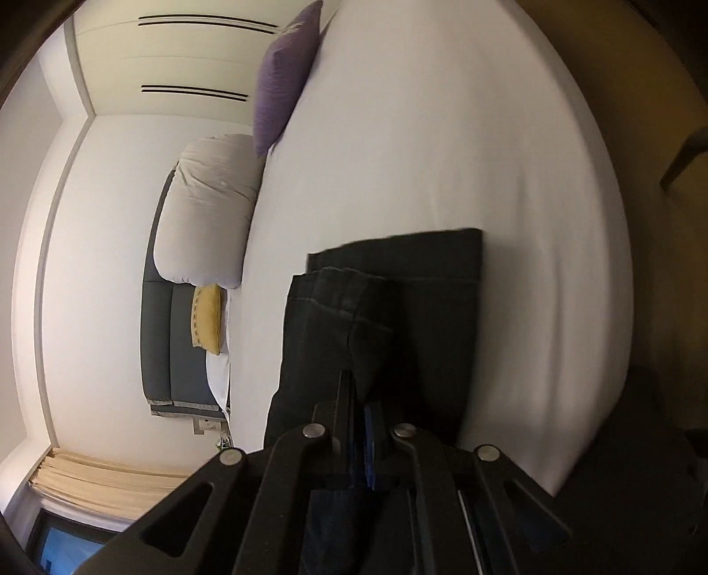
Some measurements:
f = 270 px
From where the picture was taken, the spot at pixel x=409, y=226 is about 0.17 m away.
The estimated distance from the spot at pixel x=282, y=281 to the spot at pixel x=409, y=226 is 0.31 m.
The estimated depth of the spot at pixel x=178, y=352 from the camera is 1.54 m.
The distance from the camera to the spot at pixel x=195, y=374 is 1.58 m.
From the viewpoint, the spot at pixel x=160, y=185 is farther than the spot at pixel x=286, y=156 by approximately 1.04 m.
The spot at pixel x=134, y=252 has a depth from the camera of 1.51 m.
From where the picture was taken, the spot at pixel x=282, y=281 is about 0.44 m away.
